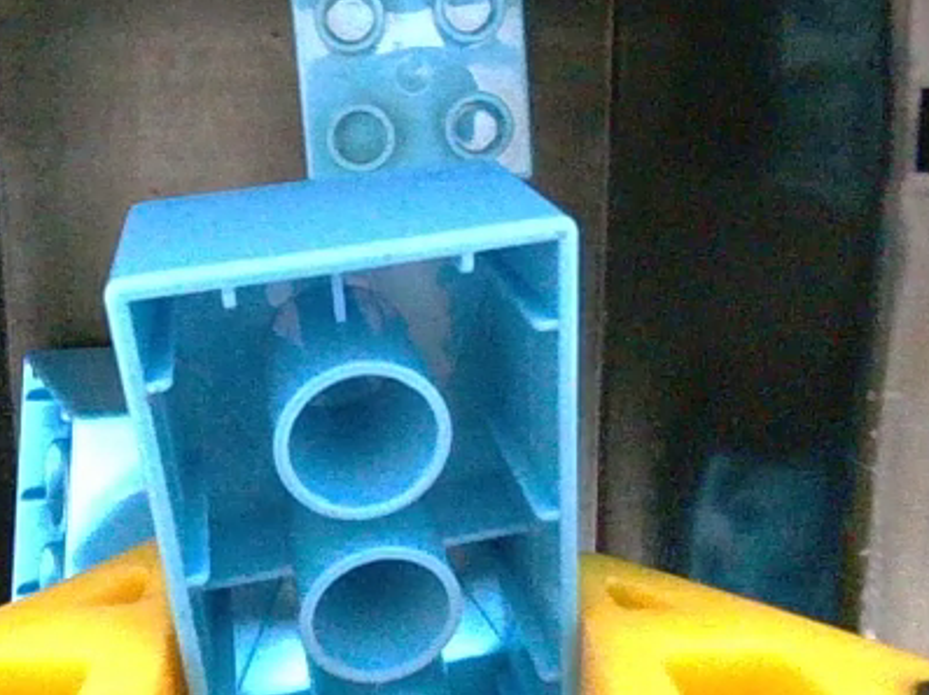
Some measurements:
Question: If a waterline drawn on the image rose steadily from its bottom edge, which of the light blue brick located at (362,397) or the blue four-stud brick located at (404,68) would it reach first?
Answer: The light blue brick.

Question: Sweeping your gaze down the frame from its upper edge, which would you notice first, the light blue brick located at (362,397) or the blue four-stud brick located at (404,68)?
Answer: The blue four-stud brick.

